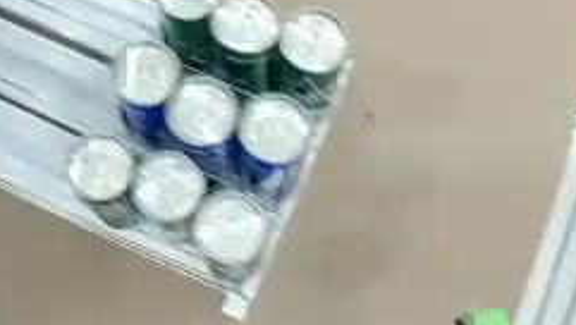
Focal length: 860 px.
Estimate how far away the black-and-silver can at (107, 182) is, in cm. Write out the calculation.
Physical size ~ 4.7 cm
Endpoints: (70, 184), (133, 181)
Apparent size = sqrt((133 - 70)**2 + (184 - 181)**2) = 63 px
Depth = focal length * physical size / apparent size = 860 * 4.7 / 63 = 64.2 cm
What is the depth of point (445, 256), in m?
0.716
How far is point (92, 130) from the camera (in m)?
0.758
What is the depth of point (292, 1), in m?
0.807
